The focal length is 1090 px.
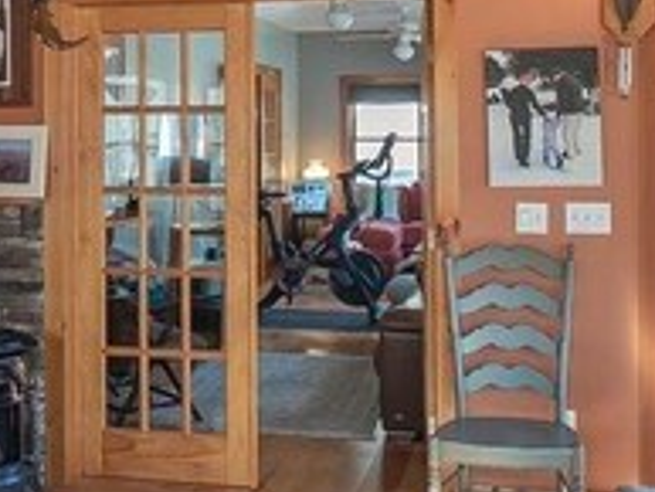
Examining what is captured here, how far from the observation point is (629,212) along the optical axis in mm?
4153

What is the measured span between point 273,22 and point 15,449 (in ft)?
22.9

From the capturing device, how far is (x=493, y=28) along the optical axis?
4146 millimetres

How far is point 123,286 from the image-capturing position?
184 inches

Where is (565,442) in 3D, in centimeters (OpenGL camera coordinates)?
(76, -63, -373)

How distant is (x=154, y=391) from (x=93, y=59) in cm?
149

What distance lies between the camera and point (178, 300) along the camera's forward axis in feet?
15.1

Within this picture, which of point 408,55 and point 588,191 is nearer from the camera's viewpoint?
point 588,191

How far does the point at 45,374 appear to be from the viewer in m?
4.56

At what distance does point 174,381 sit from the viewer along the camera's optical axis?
474 cm

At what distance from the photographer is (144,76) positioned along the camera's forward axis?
451 centimetres

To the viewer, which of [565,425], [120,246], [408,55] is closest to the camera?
[565,425]

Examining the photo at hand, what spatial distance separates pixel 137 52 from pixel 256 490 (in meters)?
1.86

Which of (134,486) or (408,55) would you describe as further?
(408,55)

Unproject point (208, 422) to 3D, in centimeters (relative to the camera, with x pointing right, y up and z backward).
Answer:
(-53, -75, -481)

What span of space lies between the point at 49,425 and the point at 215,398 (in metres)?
0.73

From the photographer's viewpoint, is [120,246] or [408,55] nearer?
[120,246]

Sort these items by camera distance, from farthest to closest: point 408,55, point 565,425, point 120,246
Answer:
point 408,55
point 120,246
point 565,425

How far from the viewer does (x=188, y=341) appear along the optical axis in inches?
182

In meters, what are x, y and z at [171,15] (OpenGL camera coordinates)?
(-0.65, 0.96, -4.41)

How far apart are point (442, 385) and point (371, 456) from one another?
0.83 metres

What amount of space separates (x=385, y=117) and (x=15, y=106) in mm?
7779

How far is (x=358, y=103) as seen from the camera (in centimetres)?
1185
